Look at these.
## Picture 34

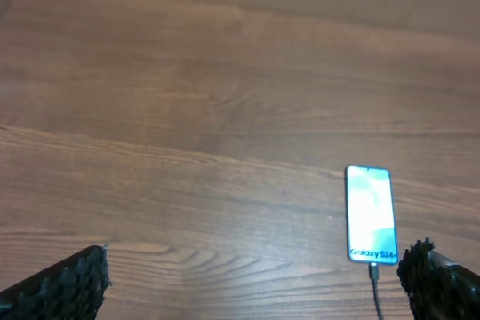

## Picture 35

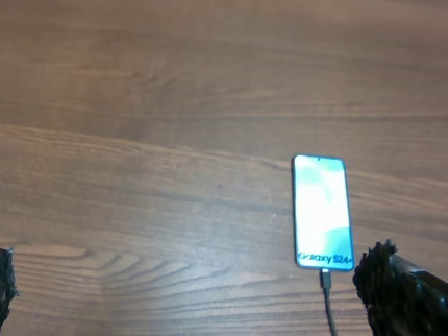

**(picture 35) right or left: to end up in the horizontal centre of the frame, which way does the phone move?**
left

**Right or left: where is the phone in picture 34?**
right

